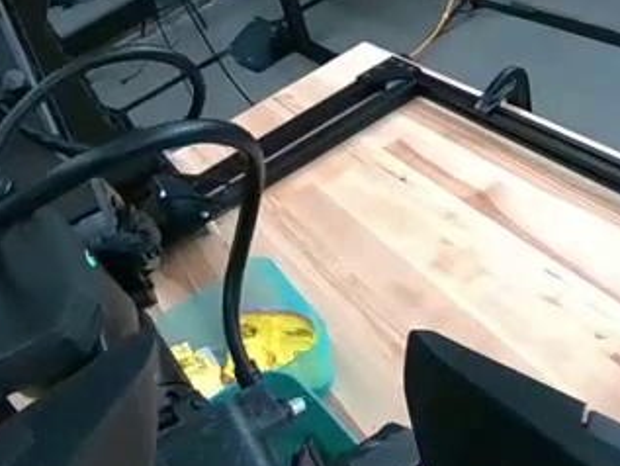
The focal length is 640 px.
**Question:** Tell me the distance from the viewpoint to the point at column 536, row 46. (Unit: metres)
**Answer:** 2.5 m

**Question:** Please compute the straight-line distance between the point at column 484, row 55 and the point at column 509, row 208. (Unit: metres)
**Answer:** 2.0 m

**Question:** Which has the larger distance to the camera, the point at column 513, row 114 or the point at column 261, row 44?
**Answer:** the point at column 261, row 44

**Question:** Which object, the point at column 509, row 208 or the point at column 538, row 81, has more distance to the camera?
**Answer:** the point at column 538, row 81

